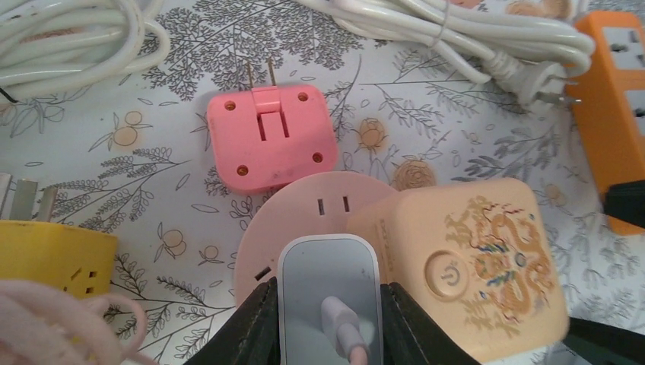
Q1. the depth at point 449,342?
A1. Around 5.9cm.

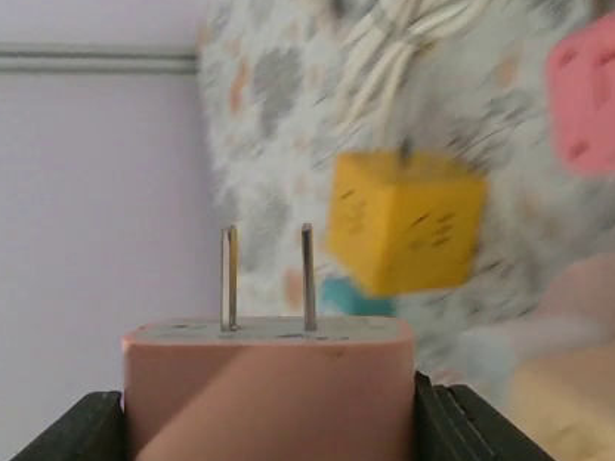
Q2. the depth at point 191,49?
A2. Around 85.9cm.

